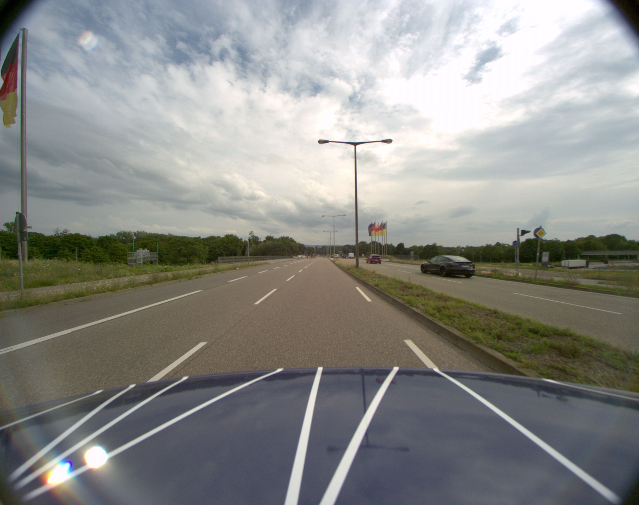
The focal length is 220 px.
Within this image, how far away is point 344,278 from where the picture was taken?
14.4m

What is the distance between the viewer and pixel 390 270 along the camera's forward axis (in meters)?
20.5

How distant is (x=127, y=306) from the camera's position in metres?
7.89

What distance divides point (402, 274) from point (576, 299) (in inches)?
361

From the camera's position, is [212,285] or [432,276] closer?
[212,285]

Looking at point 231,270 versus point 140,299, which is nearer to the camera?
point 140,299

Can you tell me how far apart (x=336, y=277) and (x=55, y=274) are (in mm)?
16368

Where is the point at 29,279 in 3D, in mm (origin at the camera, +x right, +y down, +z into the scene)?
(-14575, 1201, 11239)

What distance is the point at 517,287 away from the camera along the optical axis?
11.0 meters

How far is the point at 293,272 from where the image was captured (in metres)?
19.7

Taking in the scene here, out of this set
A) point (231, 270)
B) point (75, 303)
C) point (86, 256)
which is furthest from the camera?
point (86, 256)

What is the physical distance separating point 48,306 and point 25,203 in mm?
18772

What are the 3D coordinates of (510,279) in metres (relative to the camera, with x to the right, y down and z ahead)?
(11.33, 1.47, 13.39)

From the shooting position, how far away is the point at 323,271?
66.3ft

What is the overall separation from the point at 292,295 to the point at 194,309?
11.6ft

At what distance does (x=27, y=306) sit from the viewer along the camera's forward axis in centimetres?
717

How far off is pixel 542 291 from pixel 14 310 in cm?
1936

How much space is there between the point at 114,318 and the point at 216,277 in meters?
10.5

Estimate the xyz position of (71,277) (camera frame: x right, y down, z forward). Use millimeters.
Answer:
(-14486, 1296, 13027)

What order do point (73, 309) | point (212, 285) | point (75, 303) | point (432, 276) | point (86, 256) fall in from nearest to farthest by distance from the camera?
point (73, 309) → point (75, 303) → point (212, 285) → point (432, 276) → point (86, 256)

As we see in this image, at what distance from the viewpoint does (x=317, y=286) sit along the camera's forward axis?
1127 centimetres

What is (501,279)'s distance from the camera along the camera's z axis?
1390 cm
